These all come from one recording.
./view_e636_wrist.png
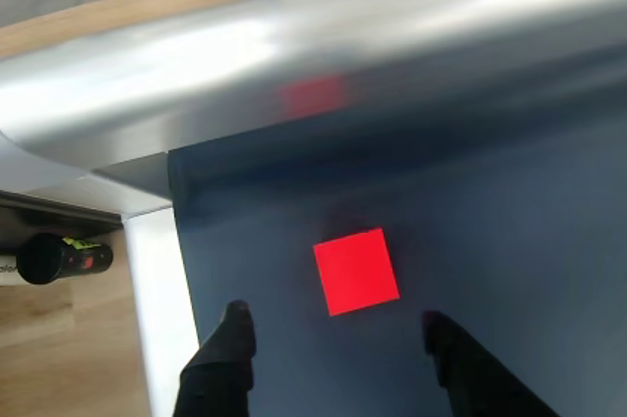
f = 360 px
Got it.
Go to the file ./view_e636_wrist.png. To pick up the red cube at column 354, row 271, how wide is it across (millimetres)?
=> 31 mm
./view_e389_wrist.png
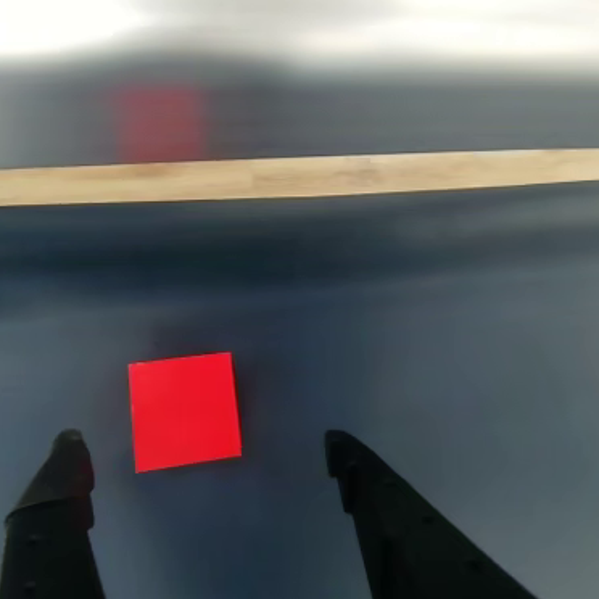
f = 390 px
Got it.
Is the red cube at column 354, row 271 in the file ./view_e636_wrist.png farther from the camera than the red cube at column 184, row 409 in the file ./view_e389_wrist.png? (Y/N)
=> Y
